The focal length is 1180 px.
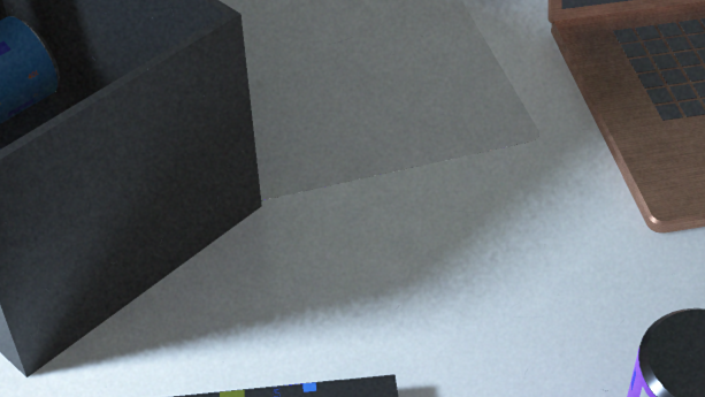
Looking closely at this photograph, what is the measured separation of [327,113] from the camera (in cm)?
90.9

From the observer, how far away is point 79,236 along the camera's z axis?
2.341 feet

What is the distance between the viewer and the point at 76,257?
0.721 metres

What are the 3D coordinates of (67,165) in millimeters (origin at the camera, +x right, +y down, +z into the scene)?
(-162, -19, 675)

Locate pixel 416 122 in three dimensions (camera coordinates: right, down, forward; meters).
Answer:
(0.049, -0.058, 0.900)

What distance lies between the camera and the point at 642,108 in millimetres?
888

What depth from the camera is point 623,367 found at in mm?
738

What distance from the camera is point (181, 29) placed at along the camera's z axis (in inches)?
30.37

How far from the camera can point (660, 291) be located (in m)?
0.779

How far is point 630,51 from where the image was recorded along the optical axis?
3.067ft

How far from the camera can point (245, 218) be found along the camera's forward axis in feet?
2.737

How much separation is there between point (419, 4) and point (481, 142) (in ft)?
0.584

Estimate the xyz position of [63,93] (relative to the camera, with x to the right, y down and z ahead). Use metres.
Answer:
(-0.225, -0.082, 0.928)
